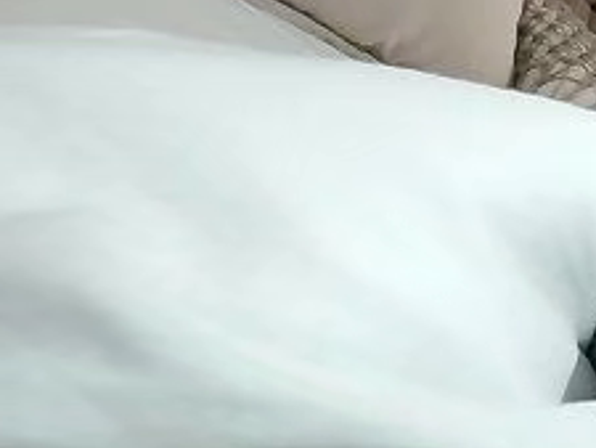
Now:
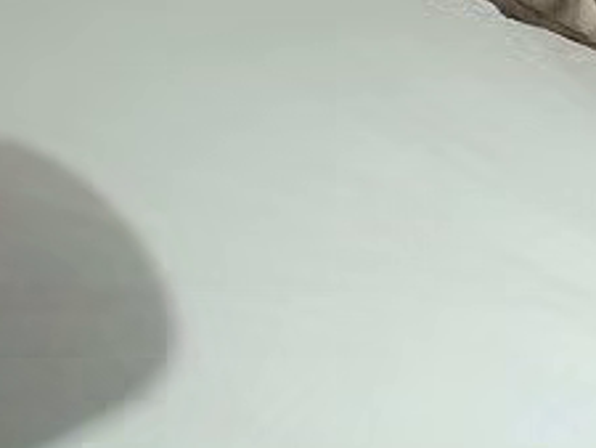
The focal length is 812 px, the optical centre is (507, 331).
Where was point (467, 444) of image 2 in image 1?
out of view
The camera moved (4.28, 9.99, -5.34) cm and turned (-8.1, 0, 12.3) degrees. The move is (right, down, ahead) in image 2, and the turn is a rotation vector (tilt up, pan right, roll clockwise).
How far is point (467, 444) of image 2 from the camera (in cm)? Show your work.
Same point in image 1: out of view, so can't triangulate
Depth ≈ 30.4 cm
